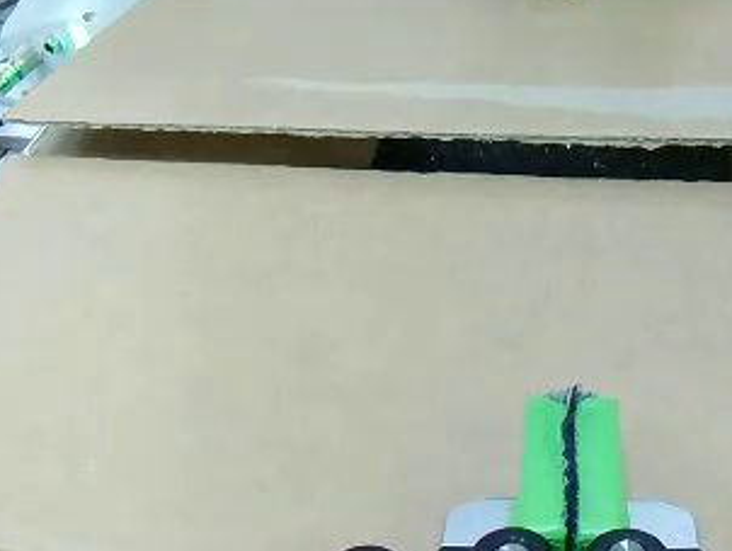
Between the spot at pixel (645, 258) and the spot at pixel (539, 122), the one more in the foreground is the spot at pixel (645, 258).
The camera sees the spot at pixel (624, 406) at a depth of sixteen centimetres.
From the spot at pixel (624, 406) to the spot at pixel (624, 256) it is four centimetres.
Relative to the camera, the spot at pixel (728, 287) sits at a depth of eighteen centimetres.
